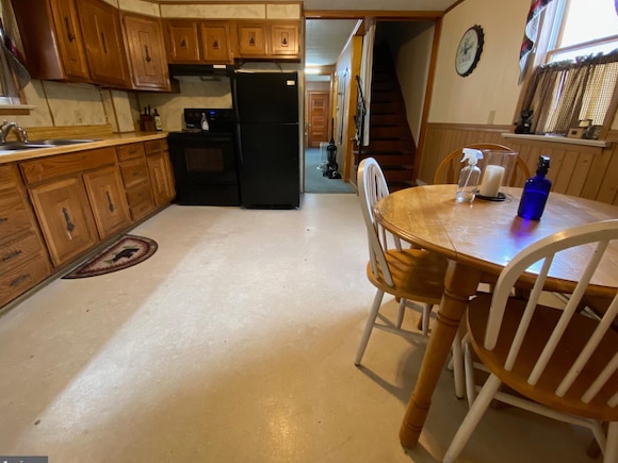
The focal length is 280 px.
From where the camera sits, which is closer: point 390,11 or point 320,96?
point 390,11

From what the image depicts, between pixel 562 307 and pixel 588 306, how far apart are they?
285mm

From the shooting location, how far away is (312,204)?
146 inches

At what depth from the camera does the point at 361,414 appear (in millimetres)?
1141

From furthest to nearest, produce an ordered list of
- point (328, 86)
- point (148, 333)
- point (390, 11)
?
point (328, 86), point (390, 11), point (148, 333)

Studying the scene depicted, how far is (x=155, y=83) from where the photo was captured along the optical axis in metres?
3.22

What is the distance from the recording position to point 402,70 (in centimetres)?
479

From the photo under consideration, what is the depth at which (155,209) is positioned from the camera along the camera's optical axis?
3136 mm

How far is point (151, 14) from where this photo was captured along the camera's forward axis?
310 centimetres

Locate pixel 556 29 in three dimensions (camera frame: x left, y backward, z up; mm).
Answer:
(-1838, -2106, 1505)

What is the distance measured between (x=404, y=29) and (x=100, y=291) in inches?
215

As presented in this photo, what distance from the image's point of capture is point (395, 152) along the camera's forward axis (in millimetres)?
4348

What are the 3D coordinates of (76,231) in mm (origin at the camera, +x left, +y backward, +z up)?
(1739, -2092, 1)

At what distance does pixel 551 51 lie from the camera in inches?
84.7

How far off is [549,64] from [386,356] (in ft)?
8.15

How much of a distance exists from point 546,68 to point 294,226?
244 cm

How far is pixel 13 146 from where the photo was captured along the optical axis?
1997 mm

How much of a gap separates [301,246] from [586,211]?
1847 millimetres

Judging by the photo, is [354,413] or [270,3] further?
[270,3]

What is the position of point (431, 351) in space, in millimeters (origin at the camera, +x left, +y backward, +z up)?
(-394, -927, -389)

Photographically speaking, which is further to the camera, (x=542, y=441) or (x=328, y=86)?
(x=328, y=86)

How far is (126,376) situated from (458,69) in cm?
404

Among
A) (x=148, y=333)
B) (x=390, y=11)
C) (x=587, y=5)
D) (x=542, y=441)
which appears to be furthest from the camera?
(x=390, y=11)
